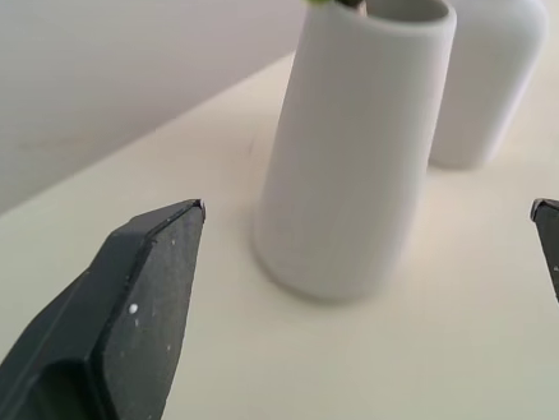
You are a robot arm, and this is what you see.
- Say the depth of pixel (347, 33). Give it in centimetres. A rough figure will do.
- 17 cm.
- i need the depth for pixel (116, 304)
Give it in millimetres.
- 66 mm.
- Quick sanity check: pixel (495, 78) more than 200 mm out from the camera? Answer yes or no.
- Yes.
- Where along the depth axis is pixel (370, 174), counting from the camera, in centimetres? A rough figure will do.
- 21 cm.
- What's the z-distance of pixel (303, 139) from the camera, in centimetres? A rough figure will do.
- 21 cm.
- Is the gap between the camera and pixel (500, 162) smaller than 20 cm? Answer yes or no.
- No.
